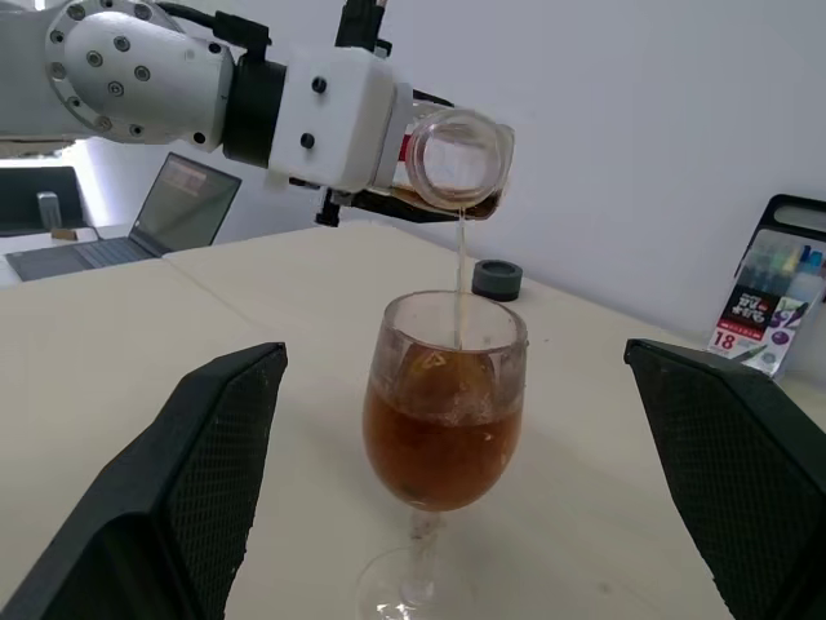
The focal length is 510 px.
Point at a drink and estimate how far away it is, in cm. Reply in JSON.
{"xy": [440, 438], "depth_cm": 18.7}
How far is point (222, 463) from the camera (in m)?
0.07
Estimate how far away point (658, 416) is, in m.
0.09
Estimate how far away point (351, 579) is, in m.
0.27
